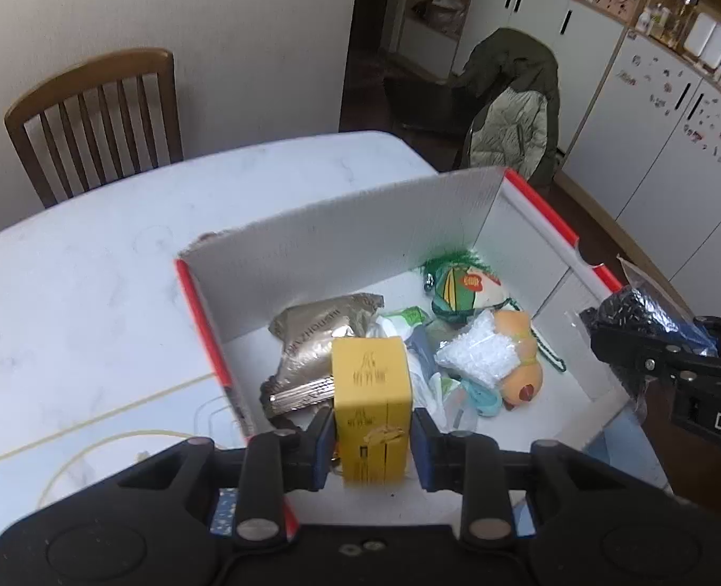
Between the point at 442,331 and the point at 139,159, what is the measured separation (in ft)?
3.162

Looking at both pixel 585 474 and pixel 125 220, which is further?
pixel 125 220

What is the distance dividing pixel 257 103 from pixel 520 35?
0.897 meters

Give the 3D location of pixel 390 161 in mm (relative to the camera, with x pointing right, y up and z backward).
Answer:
(35, 160, -464)

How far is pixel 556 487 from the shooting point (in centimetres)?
6.8

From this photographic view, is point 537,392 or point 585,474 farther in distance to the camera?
point 537,392

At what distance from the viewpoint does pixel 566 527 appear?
0.172 ft

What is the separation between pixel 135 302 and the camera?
0.309 metres

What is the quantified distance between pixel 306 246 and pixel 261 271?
0.035 m

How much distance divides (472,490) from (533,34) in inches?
84.59

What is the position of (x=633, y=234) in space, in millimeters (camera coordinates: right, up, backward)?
(1245, 298, -1500)

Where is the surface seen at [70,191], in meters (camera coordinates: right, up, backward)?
(-0.757, 0.282, -0.808)

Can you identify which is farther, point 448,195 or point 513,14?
point 513,14

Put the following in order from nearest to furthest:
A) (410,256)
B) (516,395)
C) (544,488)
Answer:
(544,488) < (516,395) < (410,256)

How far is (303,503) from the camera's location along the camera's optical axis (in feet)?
0.752

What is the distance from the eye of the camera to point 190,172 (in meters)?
0.417

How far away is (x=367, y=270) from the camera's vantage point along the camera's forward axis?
32.6 cm

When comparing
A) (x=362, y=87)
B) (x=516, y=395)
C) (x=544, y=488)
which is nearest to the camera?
(x=544, y=488)

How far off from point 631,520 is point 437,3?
9.029 feet

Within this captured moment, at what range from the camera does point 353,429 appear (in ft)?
0.449

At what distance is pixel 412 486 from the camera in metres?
0.245

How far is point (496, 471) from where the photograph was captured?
0.255ft

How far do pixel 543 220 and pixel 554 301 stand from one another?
0.070 metres
